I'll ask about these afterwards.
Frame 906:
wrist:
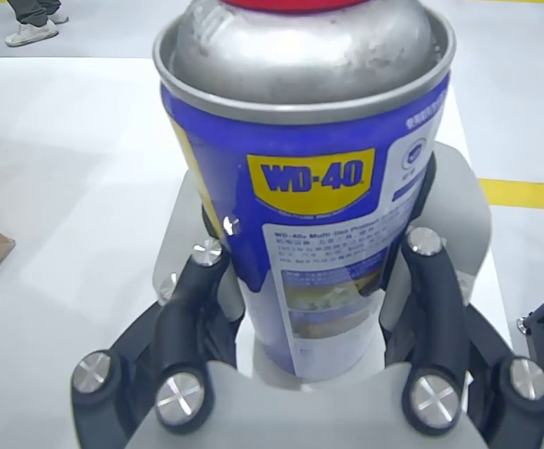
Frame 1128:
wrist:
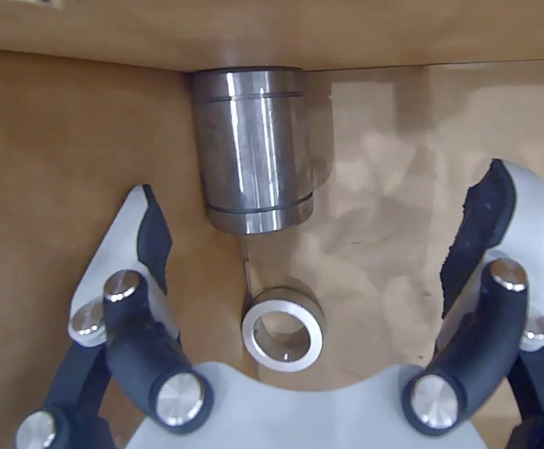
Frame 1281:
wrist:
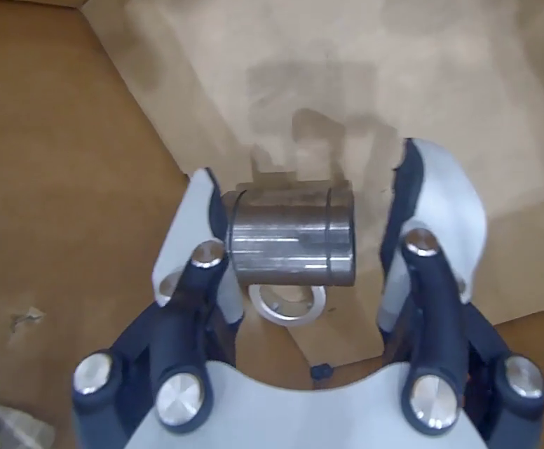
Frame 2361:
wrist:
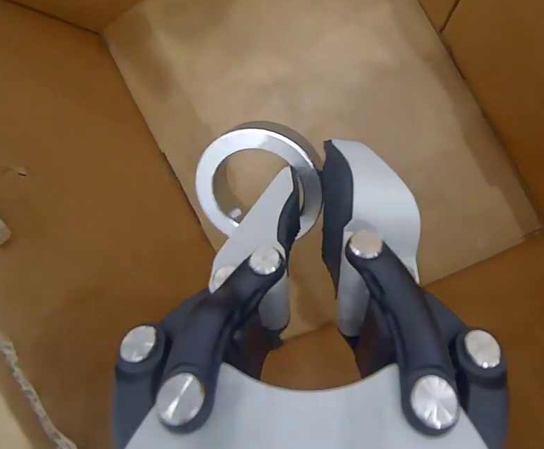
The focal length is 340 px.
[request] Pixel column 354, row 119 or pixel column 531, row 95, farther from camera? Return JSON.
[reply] {"answer": "pixel column 354, row 119"}
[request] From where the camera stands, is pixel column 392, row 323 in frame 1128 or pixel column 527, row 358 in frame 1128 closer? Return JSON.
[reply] {"answer": "pixel column 527, row 358 in frame 1128"}
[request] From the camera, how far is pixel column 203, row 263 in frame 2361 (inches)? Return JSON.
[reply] {"answer_in": 10.0}
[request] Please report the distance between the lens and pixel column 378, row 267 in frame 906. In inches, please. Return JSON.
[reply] {"answer_in": 3.7}
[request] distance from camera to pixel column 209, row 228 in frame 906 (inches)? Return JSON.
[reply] {"answer_in": 4.0}
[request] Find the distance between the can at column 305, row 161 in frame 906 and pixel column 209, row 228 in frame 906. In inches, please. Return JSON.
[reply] {"answer_in": 2.0}
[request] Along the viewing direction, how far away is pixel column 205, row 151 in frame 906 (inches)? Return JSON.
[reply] {"answer_in": 2.7}
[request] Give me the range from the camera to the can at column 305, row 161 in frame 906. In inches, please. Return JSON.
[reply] {"answer_in": 2.4}
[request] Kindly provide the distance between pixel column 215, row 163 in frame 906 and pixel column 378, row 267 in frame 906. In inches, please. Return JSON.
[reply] {"answer_in": 2.1}
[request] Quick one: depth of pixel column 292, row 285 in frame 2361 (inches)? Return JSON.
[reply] {"answer_in": 10.2}
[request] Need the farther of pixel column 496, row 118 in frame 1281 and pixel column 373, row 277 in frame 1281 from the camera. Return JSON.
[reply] {"answer": "pixel column 373, row 277 in frame 1281"}
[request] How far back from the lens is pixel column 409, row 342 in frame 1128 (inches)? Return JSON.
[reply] {"answer_in": 8.0}
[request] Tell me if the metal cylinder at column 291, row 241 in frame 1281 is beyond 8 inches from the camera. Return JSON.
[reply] {"answer": false}
